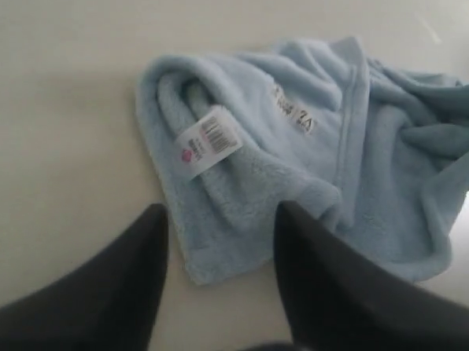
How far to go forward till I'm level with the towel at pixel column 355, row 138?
About 234 millimetres.
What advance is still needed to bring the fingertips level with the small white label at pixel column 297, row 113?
About 223 millimetres.
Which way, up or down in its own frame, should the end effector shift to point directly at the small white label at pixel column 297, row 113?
Down.
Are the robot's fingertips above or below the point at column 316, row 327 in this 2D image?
Above.
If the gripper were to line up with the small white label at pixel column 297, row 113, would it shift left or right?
Right.
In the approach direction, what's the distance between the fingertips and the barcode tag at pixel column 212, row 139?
About 146 millimetres.
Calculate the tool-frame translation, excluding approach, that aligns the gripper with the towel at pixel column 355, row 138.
Right 120 millimetres, down 47 millimetres.
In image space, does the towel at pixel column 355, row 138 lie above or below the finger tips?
Above.
